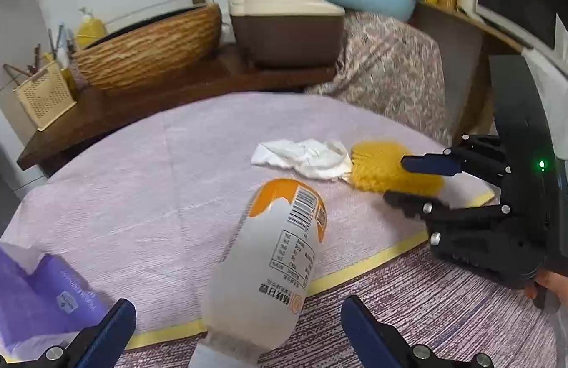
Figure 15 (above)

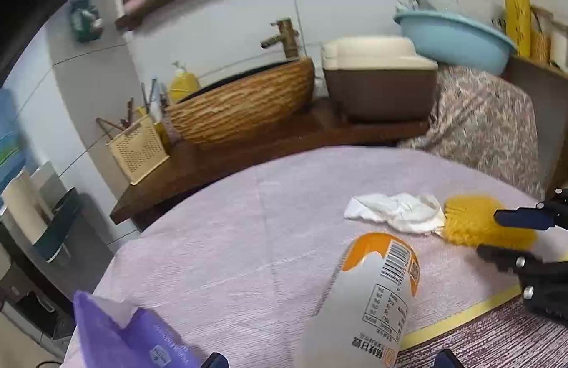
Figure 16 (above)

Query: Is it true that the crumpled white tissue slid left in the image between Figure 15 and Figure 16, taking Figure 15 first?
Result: no
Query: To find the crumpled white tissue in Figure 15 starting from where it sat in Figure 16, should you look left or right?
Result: left
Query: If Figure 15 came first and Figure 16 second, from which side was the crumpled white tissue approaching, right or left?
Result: left
